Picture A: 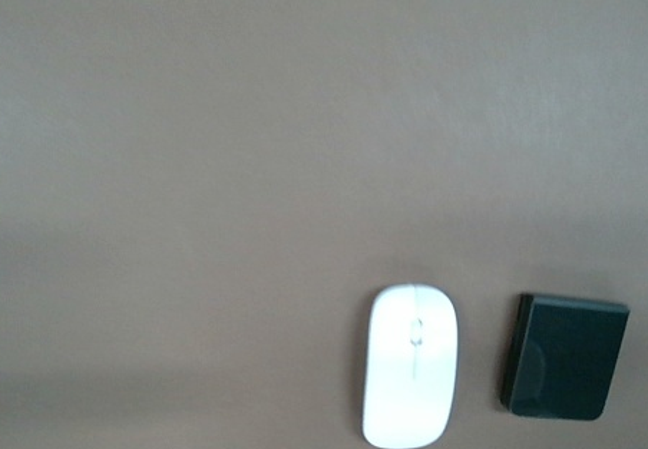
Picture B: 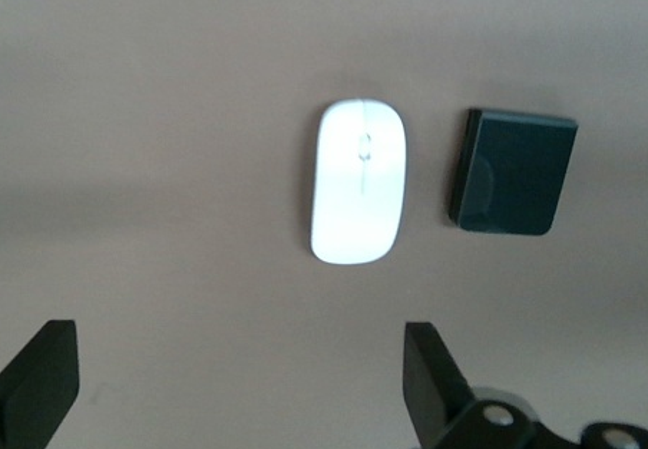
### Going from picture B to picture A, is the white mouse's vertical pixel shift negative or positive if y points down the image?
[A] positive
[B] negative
A

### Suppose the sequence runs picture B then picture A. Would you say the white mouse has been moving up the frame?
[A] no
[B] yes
A

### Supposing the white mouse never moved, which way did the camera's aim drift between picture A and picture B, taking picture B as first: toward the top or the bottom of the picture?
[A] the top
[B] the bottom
A

